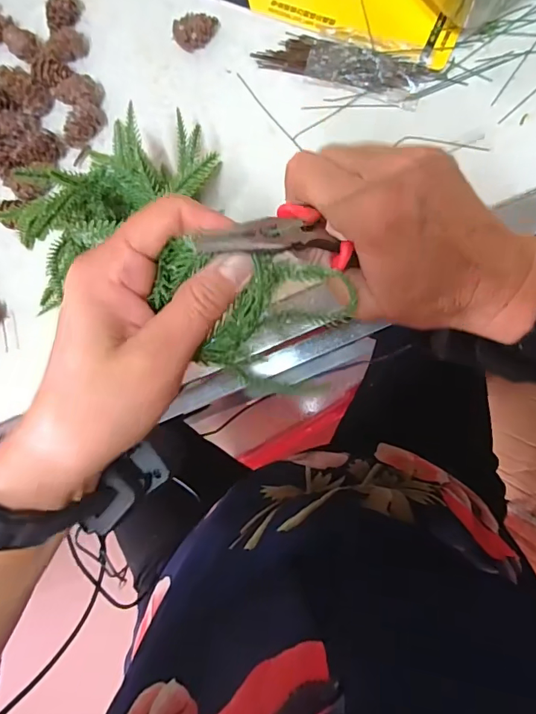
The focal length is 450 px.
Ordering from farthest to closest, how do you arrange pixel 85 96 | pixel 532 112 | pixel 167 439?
1. pixel 167 439
2. pixel 85 96
3. pixel 532 112

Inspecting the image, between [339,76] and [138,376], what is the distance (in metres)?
0.290

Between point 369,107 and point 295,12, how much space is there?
0.103m

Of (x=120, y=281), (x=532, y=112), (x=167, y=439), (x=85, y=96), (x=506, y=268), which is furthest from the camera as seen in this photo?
(x=167, y=439)

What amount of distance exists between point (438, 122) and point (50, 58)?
0.311m

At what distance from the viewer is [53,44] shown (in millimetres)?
361

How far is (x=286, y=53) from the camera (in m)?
0.344

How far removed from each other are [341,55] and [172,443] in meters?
0.474

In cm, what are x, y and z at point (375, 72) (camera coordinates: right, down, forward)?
(8.1, -21.6, 32.7)

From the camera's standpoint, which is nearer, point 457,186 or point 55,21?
point 457,186

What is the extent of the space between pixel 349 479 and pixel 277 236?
0.261 metres

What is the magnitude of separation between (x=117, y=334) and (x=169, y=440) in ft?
1.481

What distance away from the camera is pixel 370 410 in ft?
1.914

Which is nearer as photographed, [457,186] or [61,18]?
[457,186]

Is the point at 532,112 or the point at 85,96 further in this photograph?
the point at 85,96

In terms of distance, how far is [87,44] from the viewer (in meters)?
0.372

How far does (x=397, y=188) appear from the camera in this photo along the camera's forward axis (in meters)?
0.184

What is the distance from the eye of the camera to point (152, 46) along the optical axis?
1.199 ft

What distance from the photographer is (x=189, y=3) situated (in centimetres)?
36.2

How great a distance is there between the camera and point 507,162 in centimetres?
31.5

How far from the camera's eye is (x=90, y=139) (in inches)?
14.54

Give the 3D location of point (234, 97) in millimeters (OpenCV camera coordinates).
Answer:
(-27, -209, 354)

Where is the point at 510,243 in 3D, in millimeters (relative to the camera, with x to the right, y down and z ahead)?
(114, -54, 204)
